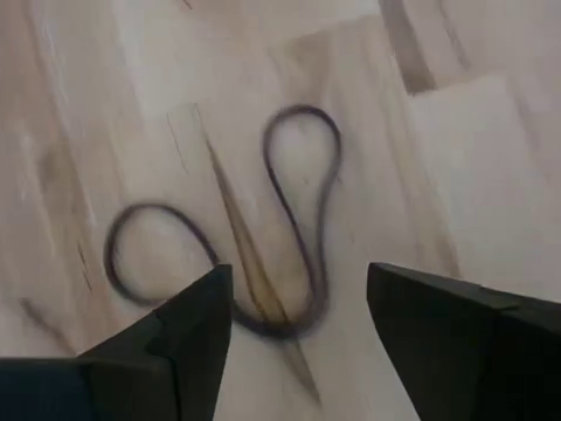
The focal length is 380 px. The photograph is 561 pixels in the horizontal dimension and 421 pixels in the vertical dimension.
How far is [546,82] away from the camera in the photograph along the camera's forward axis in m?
0.128

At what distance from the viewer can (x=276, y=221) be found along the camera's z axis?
131 mm

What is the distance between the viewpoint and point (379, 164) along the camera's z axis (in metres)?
0.130

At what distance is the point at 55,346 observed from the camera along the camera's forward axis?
13.4cm

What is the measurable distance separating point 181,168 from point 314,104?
51 millimetres

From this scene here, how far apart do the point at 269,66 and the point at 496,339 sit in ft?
0.349

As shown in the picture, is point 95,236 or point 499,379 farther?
point 95,236

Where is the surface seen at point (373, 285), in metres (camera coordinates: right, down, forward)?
(0.025, 0.021, 0.104)

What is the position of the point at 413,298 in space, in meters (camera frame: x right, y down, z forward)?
(0.030, 0.020, 0.086)

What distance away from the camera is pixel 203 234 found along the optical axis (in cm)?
13.2

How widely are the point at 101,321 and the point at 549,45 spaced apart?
7.10 inches

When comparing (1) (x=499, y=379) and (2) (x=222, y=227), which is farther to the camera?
(2) (x=222, y=227)

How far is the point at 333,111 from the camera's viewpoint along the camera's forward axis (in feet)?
0.428

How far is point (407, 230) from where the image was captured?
129 millimetres

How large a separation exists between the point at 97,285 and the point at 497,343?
12.4cm

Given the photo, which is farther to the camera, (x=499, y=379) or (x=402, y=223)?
(x=402, y=223)

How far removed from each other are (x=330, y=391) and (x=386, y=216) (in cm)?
6.3

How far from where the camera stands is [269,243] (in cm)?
13.1

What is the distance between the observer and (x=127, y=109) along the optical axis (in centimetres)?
13.3

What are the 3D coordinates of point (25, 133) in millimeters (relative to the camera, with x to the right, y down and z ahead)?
(-94, -28, 135)

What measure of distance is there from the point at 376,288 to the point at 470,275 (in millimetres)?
46
